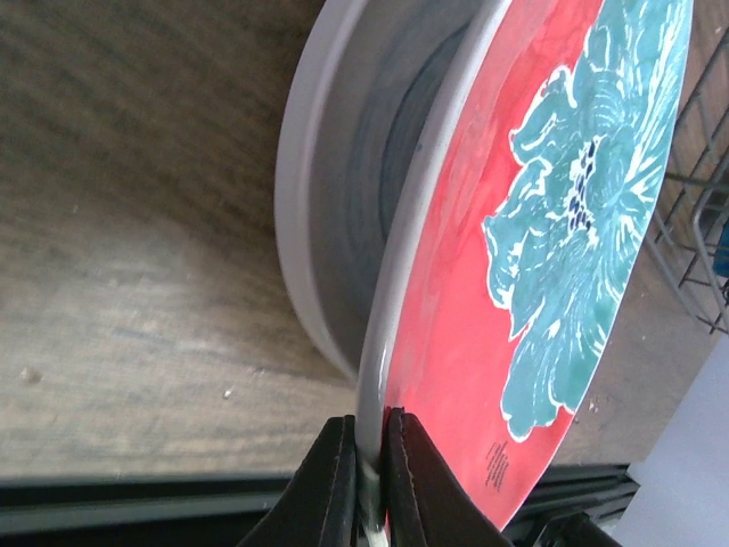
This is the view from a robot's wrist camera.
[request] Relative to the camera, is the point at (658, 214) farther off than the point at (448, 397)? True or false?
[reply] True.
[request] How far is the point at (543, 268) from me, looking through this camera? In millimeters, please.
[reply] 163
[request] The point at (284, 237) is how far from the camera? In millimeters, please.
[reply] 124
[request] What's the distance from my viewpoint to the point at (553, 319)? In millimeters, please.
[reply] 179
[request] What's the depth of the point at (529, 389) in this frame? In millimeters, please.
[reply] 184
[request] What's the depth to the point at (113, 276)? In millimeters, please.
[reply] 115
